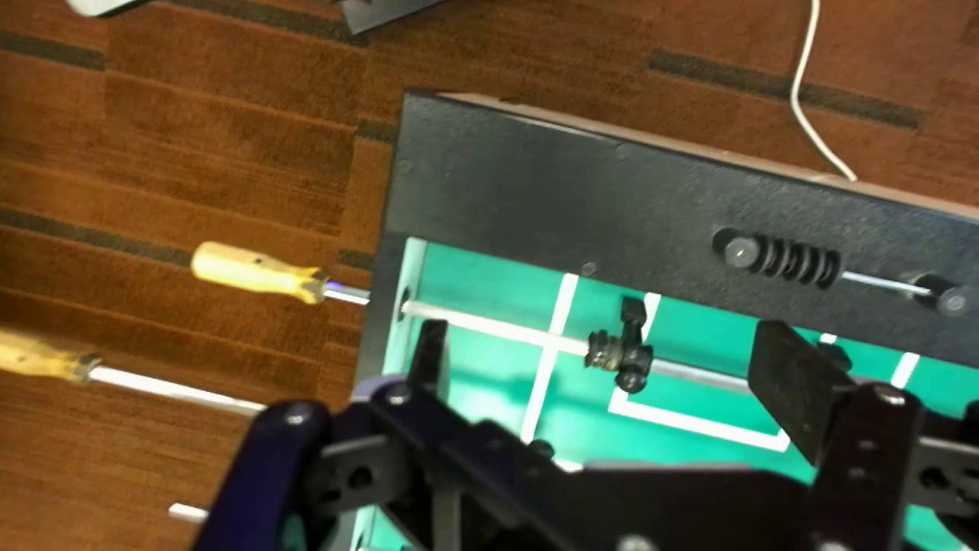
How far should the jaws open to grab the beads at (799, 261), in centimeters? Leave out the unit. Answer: 2.9
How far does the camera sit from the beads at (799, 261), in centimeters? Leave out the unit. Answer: 44.2
